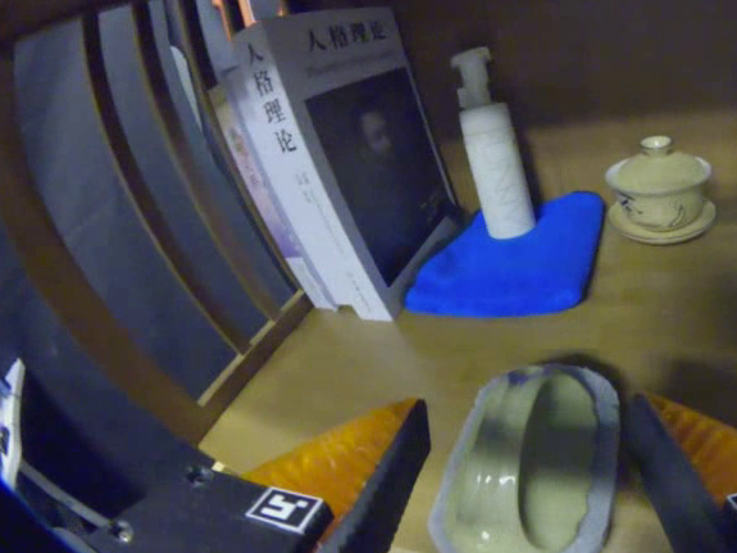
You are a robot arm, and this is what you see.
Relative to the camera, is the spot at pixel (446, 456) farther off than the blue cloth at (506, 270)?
No
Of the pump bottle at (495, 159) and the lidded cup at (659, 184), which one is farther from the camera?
pump bottle
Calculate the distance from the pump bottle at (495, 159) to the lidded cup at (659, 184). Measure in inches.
5.1
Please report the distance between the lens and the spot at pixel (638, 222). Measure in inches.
10.1
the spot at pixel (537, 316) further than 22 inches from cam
No
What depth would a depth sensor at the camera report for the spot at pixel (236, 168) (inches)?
12.6
